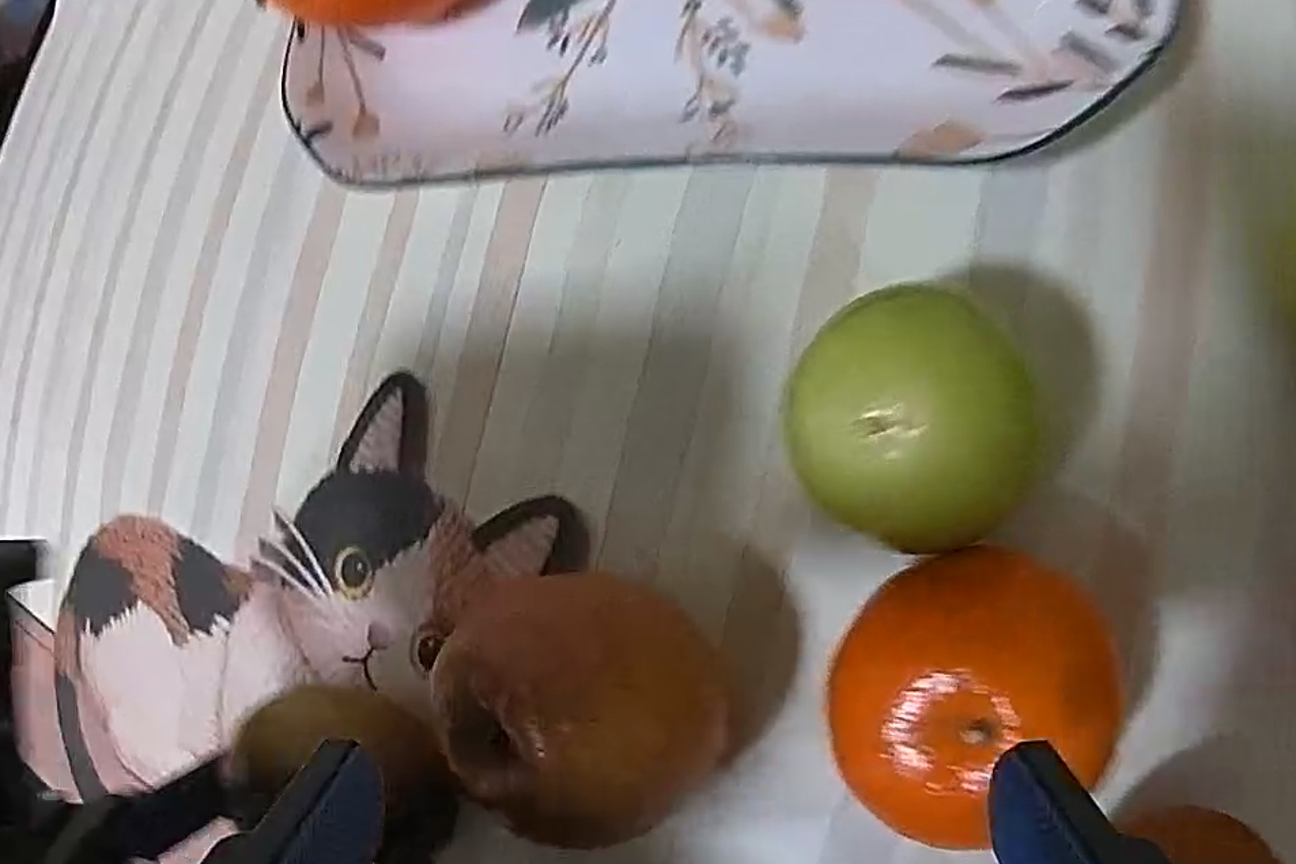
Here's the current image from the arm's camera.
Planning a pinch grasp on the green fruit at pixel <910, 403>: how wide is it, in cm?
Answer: Approximately 4.9 cm.
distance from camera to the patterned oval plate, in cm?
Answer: Approximately 21.2 cm.
